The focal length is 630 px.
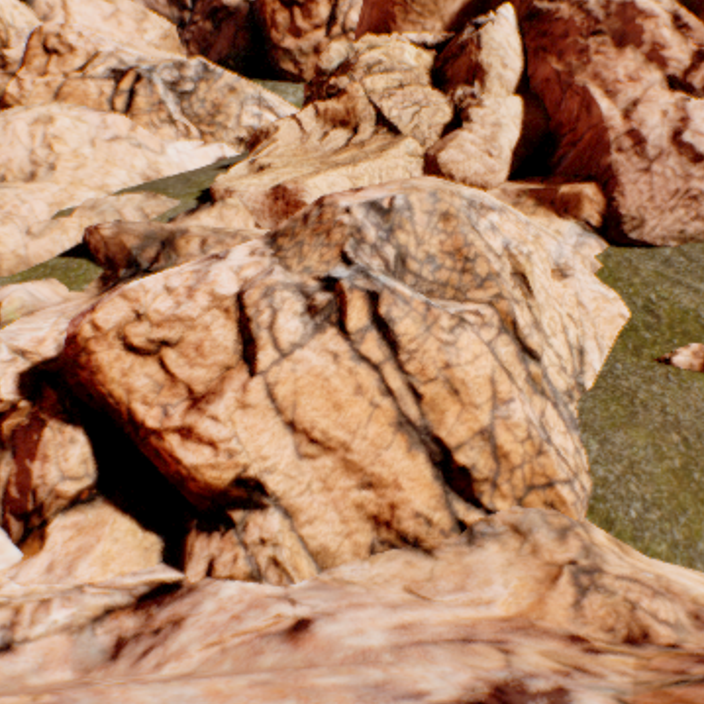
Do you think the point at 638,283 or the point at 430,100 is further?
the point at 430,100

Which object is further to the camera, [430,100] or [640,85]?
[430,100]

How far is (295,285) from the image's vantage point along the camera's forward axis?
278 inches

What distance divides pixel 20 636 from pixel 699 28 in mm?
13586

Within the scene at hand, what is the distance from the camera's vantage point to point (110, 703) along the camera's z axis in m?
3.02

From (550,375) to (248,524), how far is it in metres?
4.16

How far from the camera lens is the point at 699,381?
334 inches

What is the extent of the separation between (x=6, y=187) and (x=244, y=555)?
9780 mm

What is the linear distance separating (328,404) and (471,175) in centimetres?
696

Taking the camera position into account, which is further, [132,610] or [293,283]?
[293,283]

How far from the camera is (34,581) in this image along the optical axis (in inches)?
245

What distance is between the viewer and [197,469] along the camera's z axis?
6.37 meters

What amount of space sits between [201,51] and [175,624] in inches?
3176

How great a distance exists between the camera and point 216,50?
241ft

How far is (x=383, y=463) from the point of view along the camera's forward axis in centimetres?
679

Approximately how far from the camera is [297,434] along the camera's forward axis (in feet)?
21.6

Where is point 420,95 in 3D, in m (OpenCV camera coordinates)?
(1.48, -5.43, 13.23)

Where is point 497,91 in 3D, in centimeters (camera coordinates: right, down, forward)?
(303, -539, 1285)

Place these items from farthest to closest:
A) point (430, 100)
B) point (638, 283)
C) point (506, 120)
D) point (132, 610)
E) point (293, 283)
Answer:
point (430, 100)
point (506, 120)
point (638, 283)
point (293, 283)
point (132, 610)

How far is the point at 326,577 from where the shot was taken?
6.41 metres

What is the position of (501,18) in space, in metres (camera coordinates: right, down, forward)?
(3.33, -7.37, 13.74)

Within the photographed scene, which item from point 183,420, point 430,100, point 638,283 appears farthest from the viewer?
point 430,100

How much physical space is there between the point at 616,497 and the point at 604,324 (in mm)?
2822
